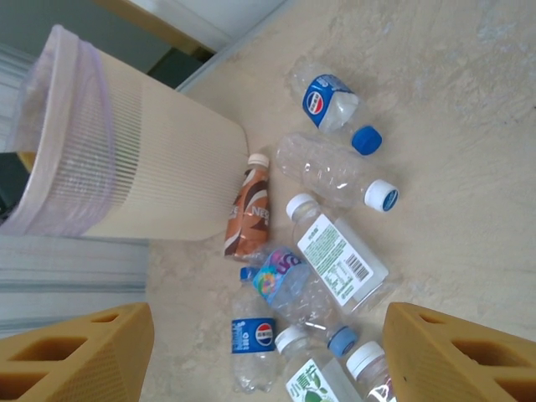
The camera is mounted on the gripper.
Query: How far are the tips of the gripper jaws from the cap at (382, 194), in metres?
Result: Around 0.269 metres.
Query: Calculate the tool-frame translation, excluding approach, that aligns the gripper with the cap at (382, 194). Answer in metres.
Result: Right: 0.114 metres, down: 0.073 metres.
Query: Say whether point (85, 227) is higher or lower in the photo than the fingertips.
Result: Higher.
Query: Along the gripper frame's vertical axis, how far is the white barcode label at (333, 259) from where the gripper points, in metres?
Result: Down: 0.150 metres.
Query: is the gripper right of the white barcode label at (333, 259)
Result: No.
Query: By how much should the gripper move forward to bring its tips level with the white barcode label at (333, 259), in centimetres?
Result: Around 22.7 centimetres.
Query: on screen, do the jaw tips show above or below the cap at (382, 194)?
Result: Below.
